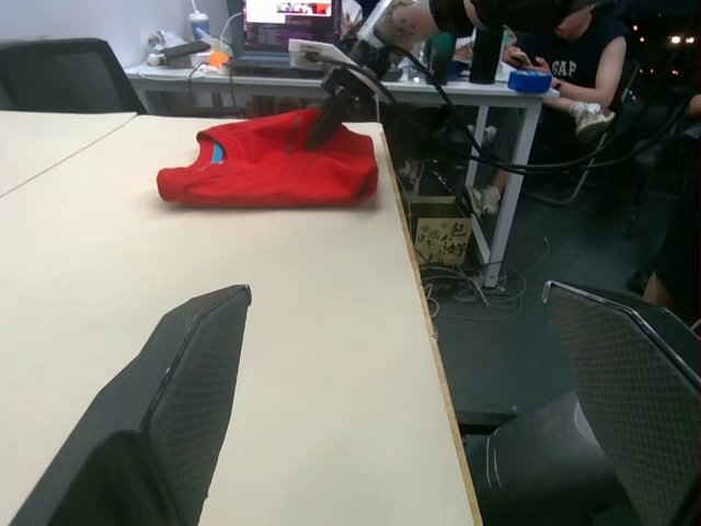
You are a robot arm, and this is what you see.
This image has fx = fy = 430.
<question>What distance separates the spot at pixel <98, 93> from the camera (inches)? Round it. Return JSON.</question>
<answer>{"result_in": 38}</answer>
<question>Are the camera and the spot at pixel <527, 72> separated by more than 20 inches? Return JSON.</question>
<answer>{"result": true}</answer>
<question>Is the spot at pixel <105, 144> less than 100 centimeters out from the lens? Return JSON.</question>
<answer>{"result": true}</answer>
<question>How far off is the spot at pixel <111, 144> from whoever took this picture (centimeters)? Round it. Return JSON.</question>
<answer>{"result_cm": 58}</answer>
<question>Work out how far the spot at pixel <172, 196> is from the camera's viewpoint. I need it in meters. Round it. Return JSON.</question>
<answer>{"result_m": 0.40}</answer>
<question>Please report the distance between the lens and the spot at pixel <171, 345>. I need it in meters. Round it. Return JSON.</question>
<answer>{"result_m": 0.07}</answer>
